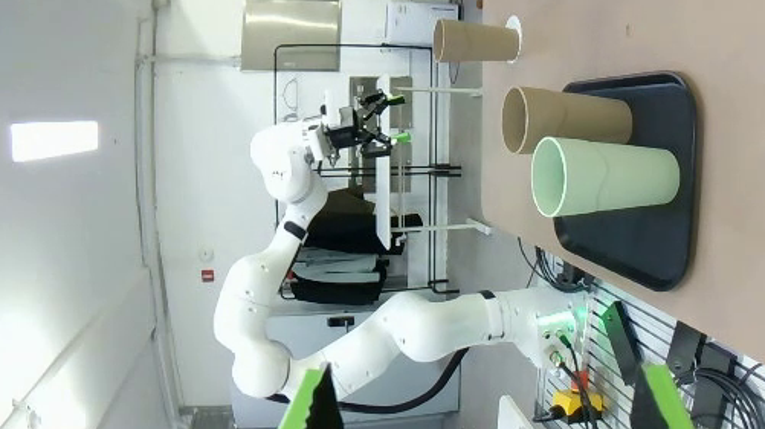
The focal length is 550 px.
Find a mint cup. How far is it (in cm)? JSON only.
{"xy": [579, 176], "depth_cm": 55.0}
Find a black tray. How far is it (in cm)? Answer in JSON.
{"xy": [643, 243], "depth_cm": 67.9}
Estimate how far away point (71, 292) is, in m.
2.601
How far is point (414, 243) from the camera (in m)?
4.416
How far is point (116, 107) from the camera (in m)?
3.327
